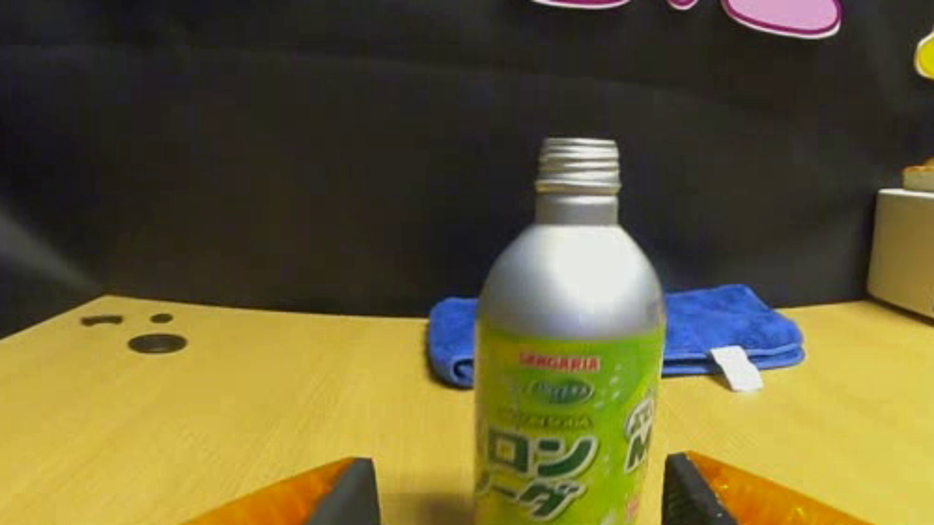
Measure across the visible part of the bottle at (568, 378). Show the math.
True size ≈ 5.5 cm
Opposite edges: (473, 374), (660, 382)
Size in the image = √((660 − 473)² + (382 − 374)²) = 187 px
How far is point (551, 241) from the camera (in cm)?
16.7
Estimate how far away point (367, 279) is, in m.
0.504
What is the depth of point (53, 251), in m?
0.434
